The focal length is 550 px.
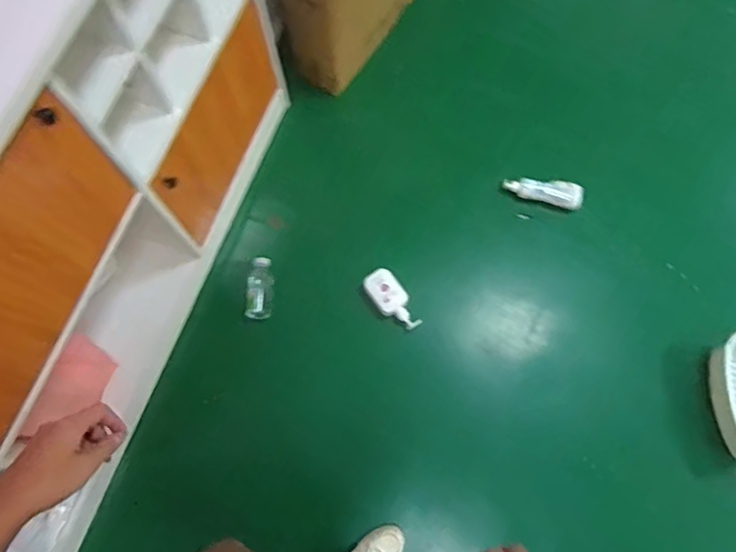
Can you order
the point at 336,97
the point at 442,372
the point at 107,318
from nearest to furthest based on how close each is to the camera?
1. the point at 107,318
2. the point at 442,372
3. the point at 336,97

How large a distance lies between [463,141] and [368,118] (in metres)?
0.361

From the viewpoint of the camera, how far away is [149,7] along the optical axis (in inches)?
43.61

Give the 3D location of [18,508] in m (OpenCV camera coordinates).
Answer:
(-0.325, 0.218, 0.518)

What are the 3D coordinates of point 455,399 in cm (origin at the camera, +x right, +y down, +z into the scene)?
(28.5, 40.1, 173.7)

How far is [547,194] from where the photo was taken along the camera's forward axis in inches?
68.61

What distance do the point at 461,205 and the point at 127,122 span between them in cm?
111.5

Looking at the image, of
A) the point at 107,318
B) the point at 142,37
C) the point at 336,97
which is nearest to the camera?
the point at 142,37

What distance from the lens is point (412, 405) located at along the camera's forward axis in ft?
5.897

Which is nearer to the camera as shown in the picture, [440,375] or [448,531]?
[448,531]

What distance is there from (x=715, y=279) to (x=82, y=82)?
1867mm

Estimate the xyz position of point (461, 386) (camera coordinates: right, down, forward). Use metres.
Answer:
(0.305, 0.358, 1.735)

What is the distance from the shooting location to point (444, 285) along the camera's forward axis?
6.035 ft

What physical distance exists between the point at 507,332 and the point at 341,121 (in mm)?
922

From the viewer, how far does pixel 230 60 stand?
1.508m

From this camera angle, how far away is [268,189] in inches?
73.98

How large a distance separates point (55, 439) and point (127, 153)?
794mm

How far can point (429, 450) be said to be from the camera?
1.731 meters

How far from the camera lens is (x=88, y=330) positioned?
1496 millimetres

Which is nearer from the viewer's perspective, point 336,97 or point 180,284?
point 180,284

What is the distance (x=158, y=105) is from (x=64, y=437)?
2.814 ft

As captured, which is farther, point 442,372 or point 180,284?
point 442,372

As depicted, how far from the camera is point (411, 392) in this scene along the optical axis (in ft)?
5.926
